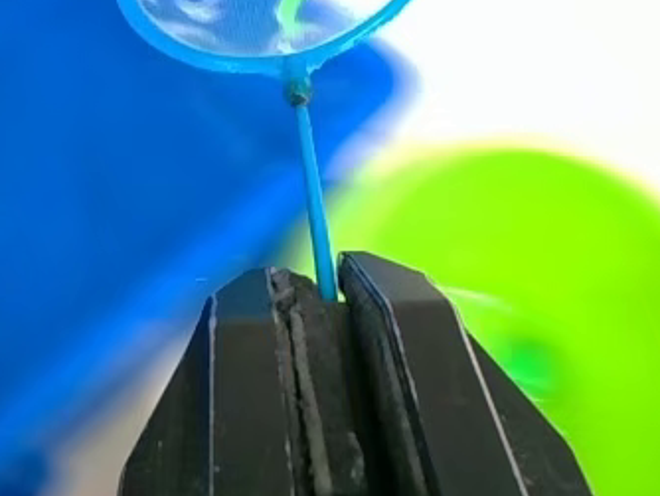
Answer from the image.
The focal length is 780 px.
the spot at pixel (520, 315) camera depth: 10.0 in
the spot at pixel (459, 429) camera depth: 2.5 in
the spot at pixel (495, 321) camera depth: 9.9 in
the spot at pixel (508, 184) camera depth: 8.7 in
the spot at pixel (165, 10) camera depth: 6.8 in
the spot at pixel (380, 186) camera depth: 7.8 in
